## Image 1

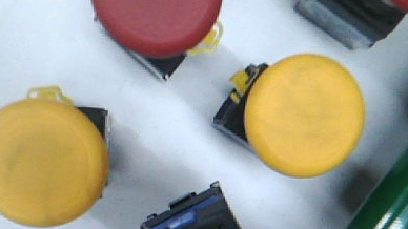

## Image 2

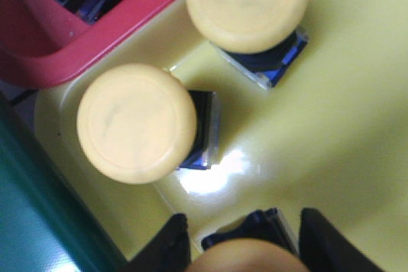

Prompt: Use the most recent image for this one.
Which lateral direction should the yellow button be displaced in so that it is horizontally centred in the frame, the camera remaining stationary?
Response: right

